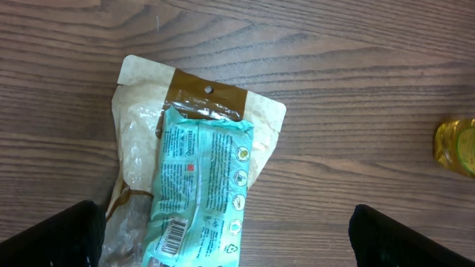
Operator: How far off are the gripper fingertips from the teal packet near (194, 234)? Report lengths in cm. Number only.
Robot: 11.7
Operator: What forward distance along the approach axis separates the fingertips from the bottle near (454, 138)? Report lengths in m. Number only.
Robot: 0.162
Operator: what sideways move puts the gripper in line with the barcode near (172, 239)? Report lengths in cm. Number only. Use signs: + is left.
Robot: 3.8
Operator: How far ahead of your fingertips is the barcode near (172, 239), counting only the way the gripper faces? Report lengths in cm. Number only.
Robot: 6.6
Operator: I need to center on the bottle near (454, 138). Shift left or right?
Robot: right
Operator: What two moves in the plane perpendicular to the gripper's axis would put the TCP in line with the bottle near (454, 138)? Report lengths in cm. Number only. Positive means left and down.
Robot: -24.2, 5.6
